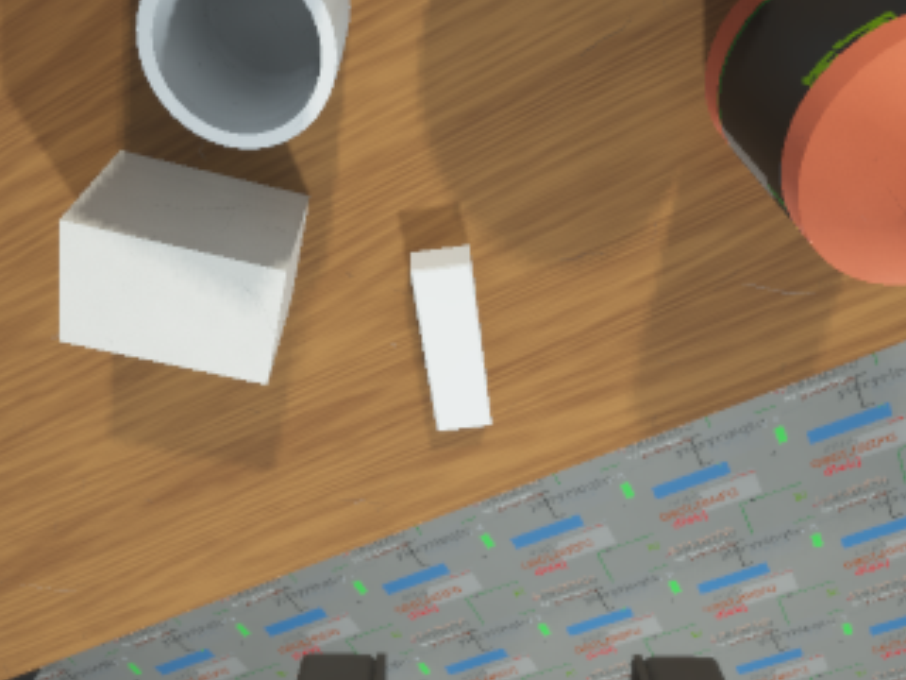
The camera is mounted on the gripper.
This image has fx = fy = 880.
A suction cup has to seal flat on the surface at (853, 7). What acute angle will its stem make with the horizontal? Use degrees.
0
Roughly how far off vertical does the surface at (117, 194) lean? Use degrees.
0
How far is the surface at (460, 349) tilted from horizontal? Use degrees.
0
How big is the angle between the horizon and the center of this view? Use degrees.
60
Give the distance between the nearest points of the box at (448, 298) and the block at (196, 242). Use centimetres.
3.7
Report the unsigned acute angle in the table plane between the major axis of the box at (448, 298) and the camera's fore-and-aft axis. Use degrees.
6
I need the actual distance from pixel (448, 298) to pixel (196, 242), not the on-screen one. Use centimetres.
8.7
